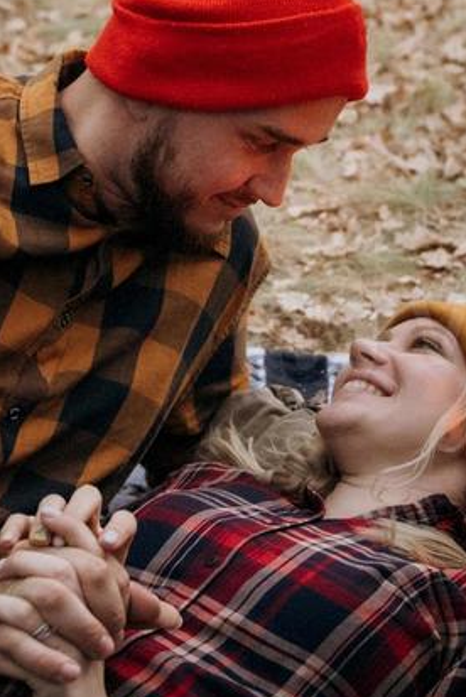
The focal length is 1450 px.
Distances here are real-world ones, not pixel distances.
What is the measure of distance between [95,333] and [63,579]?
0.74 meters

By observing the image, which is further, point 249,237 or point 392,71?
point 392,71

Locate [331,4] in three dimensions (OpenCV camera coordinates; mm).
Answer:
(166, -581, 2464)

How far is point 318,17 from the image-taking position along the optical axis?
244 centimetres

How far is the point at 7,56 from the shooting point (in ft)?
21.9

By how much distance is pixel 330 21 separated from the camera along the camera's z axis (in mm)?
2446

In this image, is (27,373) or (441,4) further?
(441,4)

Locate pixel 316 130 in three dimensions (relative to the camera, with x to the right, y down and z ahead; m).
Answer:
(0.14, -0.38, 2.53)

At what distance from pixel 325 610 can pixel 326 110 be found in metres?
0.88

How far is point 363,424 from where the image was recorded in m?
2.52

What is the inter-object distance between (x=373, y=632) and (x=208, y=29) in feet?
3.31

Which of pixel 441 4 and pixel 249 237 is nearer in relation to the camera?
pixel 249 237

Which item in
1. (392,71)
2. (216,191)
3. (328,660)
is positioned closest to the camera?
(328,660)

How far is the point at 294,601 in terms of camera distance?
2138 mm

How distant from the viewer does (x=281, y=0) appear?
7.98 feet

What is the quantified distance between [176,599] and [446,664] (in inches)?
16.2

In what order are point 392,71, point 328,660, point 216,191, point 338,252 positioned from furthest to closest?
point 392,71, point 338,252, point 216,191, point 328,660

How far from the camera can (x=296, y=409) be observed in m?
2.85

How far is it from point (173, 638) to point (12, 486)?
50 centimetres

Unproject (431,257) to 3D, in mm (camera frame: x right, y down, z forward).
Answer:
(648, -299, 4800)

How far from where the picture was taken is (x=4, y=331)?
247cm

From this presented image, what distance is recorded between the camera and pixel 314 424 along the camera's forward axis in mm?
2712

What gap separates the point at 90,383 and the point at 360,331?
1.94m
